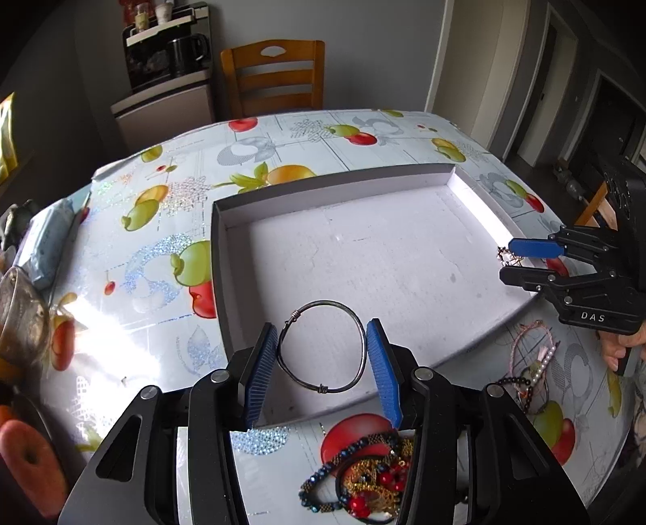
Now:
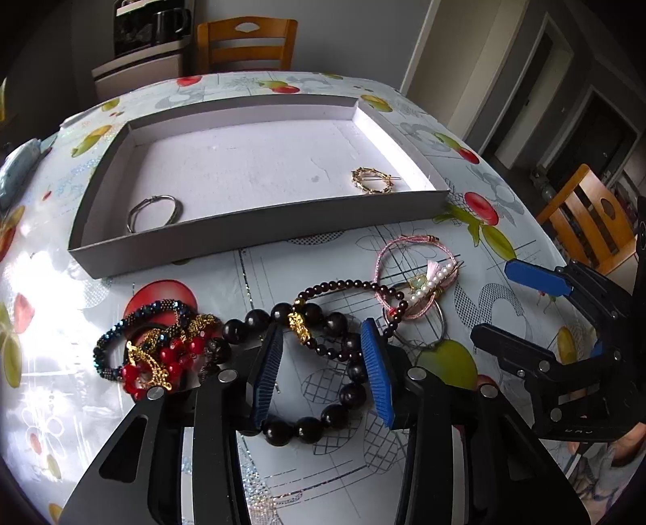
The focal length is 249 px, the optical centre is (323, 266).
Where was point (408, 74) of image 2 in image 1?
[433, 86]
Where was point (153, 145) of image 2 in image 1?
[253, 230]
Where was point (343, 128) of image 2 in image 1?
[446, 199]
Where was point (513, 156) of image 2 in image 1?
[535, 153]
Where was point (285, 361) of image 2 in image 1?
[466, 450]
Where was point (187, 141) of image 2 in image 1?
[298, 226]
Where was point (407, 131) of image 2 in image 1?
[488, 187]
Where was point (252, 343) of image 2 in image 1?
hidden
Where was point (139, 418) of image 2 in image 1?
on the gripper
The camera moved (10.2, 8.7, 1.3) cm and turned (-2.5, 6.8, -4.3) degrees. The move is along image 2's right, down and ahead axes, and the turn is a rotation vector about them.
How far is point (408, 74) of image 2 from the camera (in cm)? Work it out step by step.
In image 1: (433, 86)
Lens distortion: too large to triangulate
Estimated depth ≈ 121.4 cm
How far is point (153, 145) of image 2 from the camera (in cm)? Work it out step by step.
In image 1: (253, 230)
Lens distortion: too large to triangulate
Estimated depth ≈ 21.1 cm
